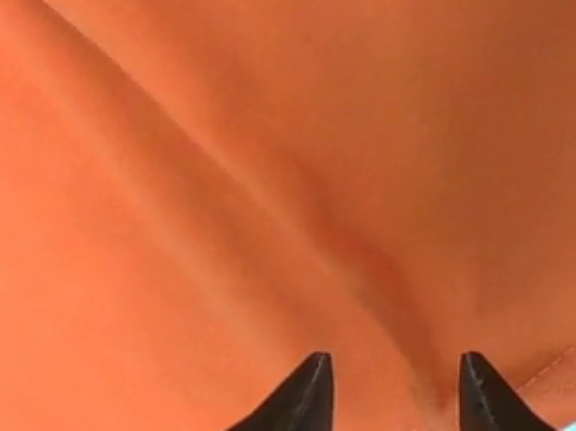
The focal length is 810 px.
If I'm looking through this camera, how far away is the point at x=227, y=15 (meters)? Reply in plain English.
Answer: From where the picture was taken, the point at x=227, y=15 is about 0.151 meters away.
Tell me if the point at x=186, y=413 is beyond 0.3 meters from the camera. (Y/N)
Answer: N.
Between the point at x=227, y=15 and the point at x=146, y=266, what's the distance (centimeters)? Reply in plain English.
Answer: The actual distance between the point at x=227, y=15 and the point at x=146, y=266 is close to 6.6 centimeters.
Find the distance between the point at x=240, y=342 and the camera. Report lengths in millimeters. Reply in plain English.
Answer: The point at x=240, y=342 is at a depth of 194 millimeters.
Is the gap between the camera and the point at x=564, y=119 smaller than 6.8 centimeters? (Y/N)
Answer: N.
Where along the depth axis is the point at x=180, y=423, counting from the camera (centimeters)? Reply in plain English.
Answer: The camera is separated from the point at x=180, y=423 by 21.6 centimeters.
